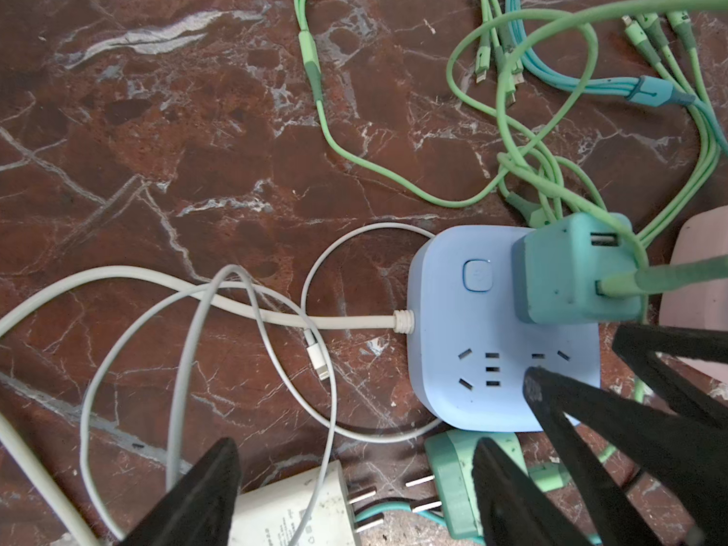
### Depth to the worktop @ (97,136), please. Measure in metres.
0.191 metres

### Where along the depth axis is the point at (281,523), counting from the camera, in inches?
6.0 inches

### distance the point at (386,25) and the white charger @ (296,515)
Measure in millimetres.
277 millimetres

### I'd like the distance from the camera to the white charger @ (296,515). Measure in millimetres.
154 millimetres

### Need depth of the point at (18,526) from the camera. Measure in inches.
6.5 inches

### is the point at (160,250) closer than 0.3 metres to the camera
yes

